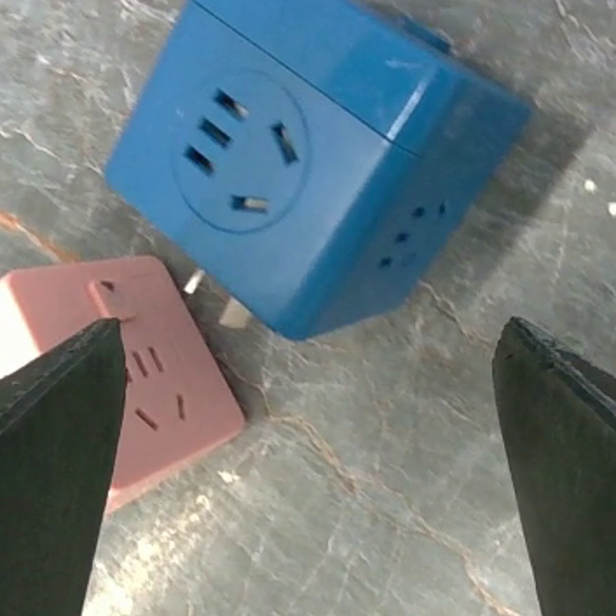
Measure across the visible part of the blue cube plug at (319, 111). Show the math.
Physical size ≈ 5.8 cm
Edges: (210, 274), (383, 18)
Size in the image = √((383 - 210)² + (274 - 18)²) = 309 px
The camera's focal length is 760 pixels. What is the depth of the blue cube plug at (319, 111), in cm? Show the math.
Depth = focal length × physical size / size in the image = 760 × 5.8 / 309 = 14.3 cm
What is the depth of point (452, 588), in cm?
19.3
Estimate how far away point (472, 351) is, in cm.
18.7
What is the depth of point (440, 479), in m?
0.193
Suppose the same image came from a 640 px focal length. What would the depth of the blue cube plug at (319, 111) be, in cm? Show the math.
Depth = focal length × physical size / size in the image = 640 × 5.8 / 309 = 12.0 cm
